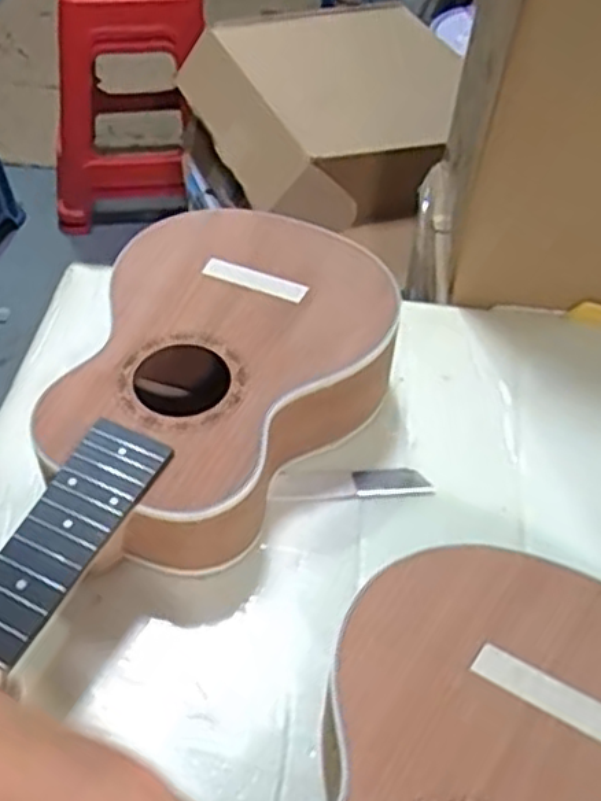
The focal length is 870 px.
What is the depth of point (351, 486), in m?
0.510
